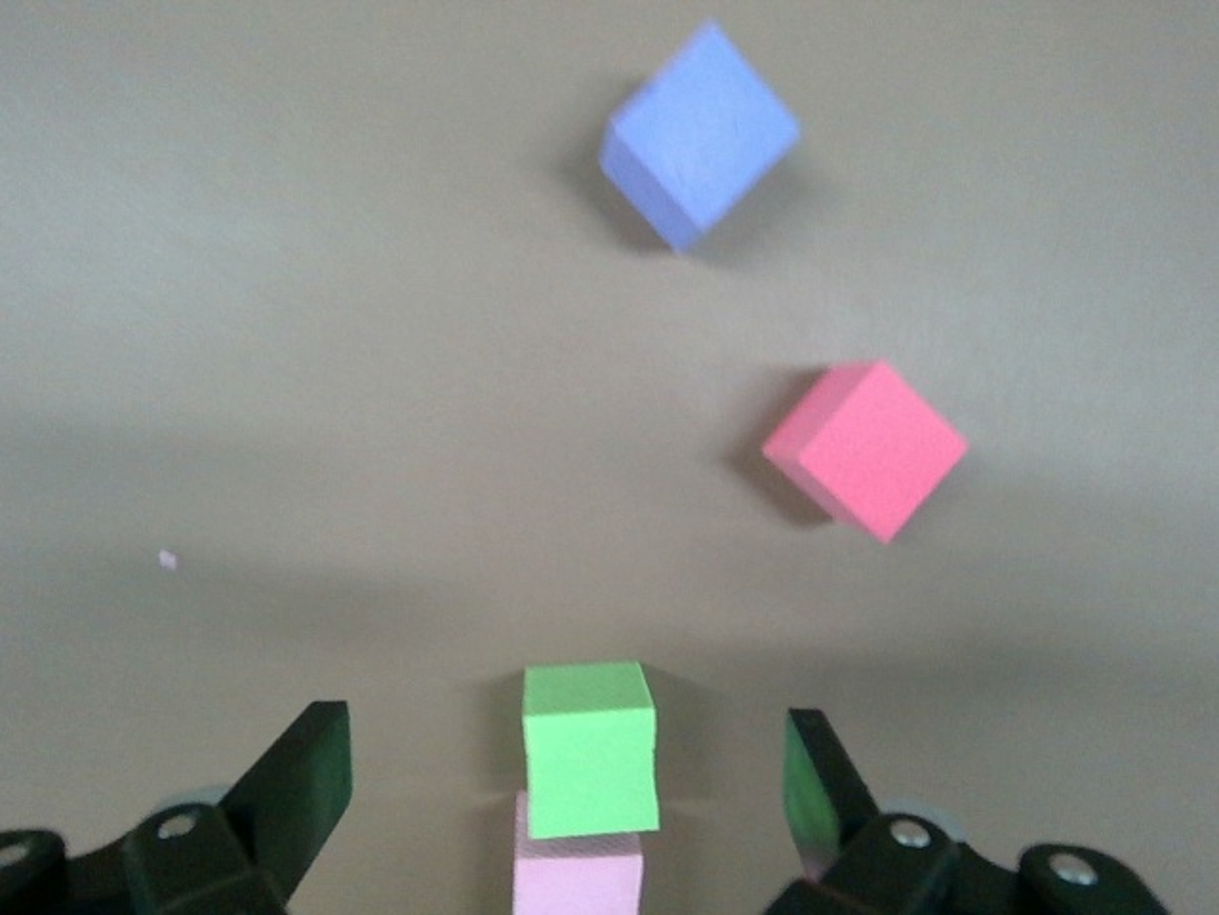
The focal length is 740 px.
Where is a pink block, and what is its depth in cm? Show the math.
Position in the image: (578, 879)
Opposite edges: (515, 853), (642, 853)
Span in pixels = 642 - 515 = 127 px
Physical span ~ 5.9 cm
Depth = focal length * physical span / span in pixels = 740 * 5.9 / 127 = 34.4 cm
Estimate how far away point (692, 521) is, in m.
0.389
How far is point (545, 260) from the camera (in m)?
0.369
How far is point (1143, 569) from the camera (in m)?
0.419
